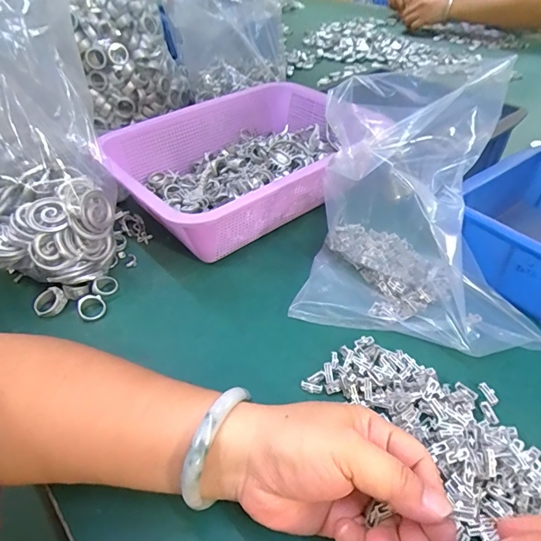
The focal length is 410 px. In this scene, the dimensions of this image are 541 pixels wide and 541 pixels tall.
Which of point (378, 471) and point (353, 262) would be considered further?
point (353, 262)

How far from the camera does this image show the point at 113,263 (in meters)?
0.418

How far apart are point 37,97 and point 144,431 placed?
1.056 ft

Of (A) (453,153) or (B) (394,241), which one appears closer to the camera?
(A) (453,153)

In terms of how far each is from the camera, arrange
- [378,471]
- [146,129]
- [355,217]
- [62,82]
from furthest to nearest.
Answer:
[146,129] → [355,217] → [62,82] → [378,471]

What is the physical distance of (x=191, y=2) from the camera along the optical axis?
1.719ft

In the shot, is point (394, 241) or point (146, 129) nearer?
point (394, 241)

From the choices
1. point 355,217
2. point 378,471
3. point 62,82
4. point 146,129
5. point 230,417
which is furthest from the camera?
point 146,129

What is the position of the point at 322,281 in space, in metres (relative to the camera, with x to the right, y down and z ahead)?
(0.048, 0.011, 0.387)

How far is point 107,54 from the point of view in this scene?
0.530m

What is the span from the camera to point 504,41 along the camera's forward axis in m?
0.892

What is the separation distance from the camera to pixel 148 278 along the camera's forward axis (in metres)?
0.409

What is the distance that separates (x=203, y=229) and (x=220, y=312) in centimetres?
7.6

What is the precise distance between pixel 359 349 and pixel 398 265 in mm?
101

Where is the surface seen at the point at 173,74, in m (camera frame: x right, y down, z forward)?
(-0.141, -0.284, 0.598)

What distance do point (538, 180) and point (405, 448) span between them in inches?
14.94

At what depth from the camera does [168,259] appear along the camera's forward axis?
17.03 inches

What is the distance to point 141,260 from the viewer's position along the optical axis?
43.1cm

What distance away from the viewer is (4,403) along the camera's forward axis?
231 millimetres

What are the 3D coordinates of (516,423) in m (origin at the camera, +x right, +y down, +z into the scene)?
(0.173, 0.108, 0.290)

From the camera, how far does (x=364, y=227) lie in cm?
43.3

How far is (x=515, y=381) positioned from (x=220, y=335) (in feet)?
0.772

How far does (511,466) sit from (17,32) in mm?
463
